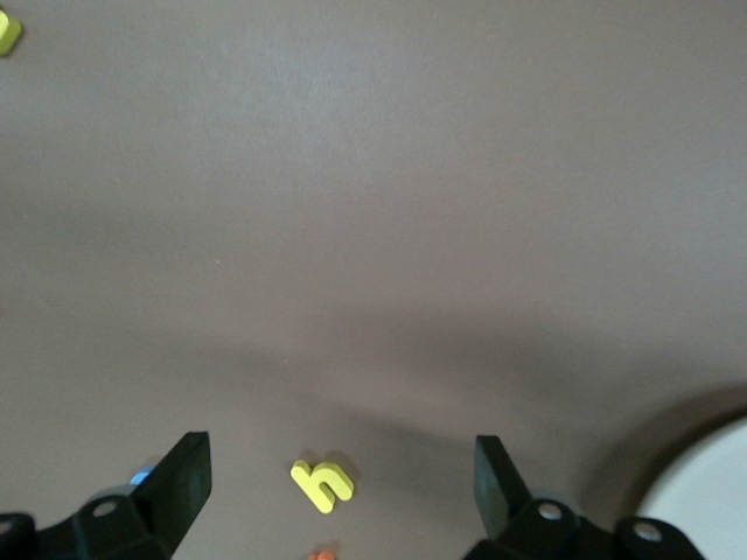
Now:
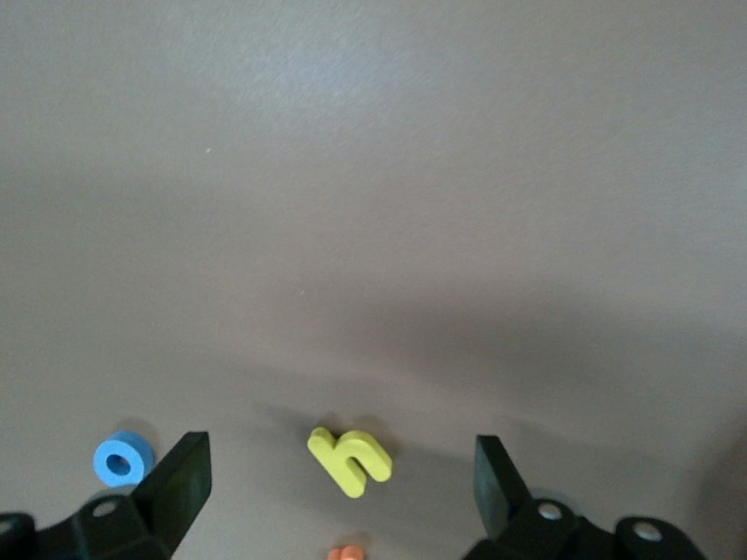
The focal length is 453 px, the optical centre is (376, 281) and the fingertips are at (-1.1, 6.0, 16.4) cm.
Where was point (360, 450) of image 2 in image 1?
[329, 477]
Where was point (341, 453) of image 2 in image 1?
[315, 479]
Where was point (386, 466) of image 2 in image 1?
[349, 488]
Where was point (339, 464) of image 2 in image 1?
[314, 488]
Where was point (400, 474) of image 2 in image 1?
[361, 494]
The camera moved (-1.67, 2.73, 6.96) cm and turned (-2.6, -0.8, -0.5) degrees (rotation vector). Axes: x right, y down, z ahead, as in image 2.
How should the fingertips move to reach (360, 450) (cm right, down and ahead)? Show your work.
Same point in image 1: (329, 477)
Lens distortion: small
Corrected for the turn = (329, 477) rotated by (2.6, 0.8, 0.5) degrees = (335, 452)
Shift in x = 335 - 360 = -25 px
Pixels from centre = 335 - 376 = -41 px
Depth = (focal length * move right - pixels from centre * move ahead) / shift = (453 * (-1.67) - (-41) * 6.96) / (-25) = (-756.51 - (-285.36)) / (-25) = -471.15 / (-25) = 18.8 cm
Right of the camera = (x - centre x) * depth / focal length = (360 - 376) * 18.8 / 453 = -0.7 cm
Down from the camera = (y - centre y) * depth / focal length = (450 - 281) * 18.8 / 453 = 7.0 cm
Offset = (right, down, depth) - fingertips = (-0.7, 7.0, 18.8) - (-1.1, 6.0, 16.4) = (0.4, 1.0, 2.4) cm
Is that point where the fingertips would close? no
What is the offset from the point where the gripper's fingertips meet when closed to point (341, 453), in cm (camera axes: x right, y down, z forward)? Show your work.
Same point in image 1: (315, 479)
Lens distortion: small
Corrected for the turn = (315, 479) rotated by (2.6, 0.8, 0.5) degrees = (321, 454)
Shift in x = 321 - 341 = -20 px
Pixels from centre = 321 - 376 = -55 px
Depth = (focal length * move right - pixels from centre * move ahead) / shift = (453 * (-1.67) - (-55) * 6.96) / (-20) = (-756.51 - (-382.8)) / (-20) = -373.71 / (-20) = 18.7 cm
Right of the camera = (x - centre x) * depth / focal length = (341 - 376) * 18.7 / 453 = -1.4 cm
Down from the camera = (y - centre y) * depth / focal length = (453 - 281) * 18.7 / 453 = 7.1 cm
Offset = (right, down, depth) - fingertips = (-1.4, 7.1, 18.7) - (-1.1, 6.0, 16.4) = (-0.3, 1.1, 2.3) cm
Is that point where the fingertips would close? no
